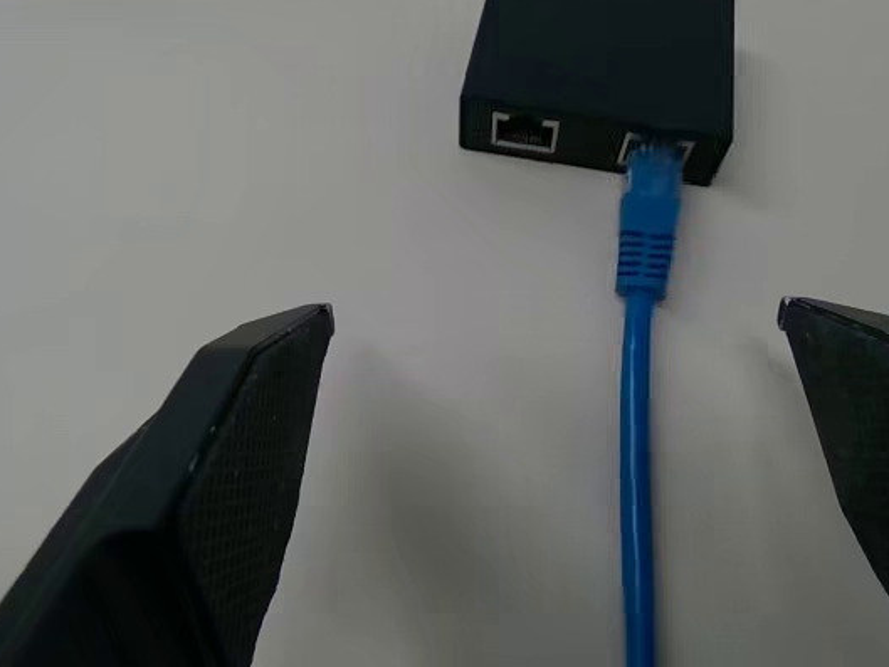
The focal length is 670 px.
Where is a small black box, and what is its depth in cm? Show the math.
Location: (597, 61)
Endpoints: (474, 49), (732, 87)
Apparent size = √((732 − 474)² + (87 − 49)²) = 261 px
True size ≈ 5.3 cm
Distance = focal length × true size ÷ apparent size = 670 × 5.3 ÷ 261 = 13.6 cm
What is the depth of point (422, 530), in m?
0.108
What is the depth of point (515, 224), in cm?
13.8
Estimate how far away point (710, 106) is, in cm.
13.2
